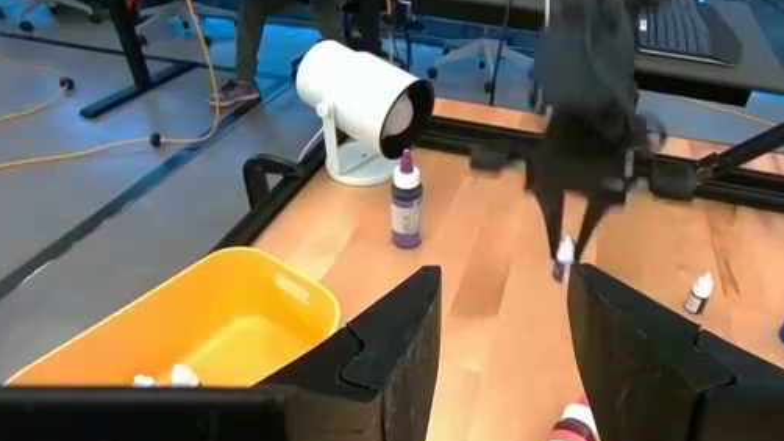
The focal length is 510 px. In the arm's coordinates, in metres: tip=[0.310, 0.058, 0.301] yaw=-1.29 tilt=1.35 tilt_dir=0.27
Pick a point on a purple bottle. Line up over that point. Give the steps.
Purple bottle: pixel (406, 204)
Spot straight below the gripper: below the picture
Error right in the picture ≈ -0.058 m
Error up in the picture ≈ 0.381 m
Picture right, in the arm's axes = (cos(yaw), sin(yaw)) = (cos(-1.29), sin(-1.29)) = (0.277, -0.961)
Picture up, in the arm's axes = (-sin(yaw), cos(yaw)) = (0.961, 0.277)
Move = error right × picture right + error up × picture up = -0.058 × (0.277, -0.961) + 0.381 × (0.961, 0.277) = (0.350, 0.161) m
New position = tip + move = (0.310, 0.058) + (0.350, 0.161) = (0.660, 0.219) m
Length of the move = √(0.350² + 0.161²) = 0.385 m
Lined up before moving (within 0.02 m)? 0.385 ≥ 0.02, so no
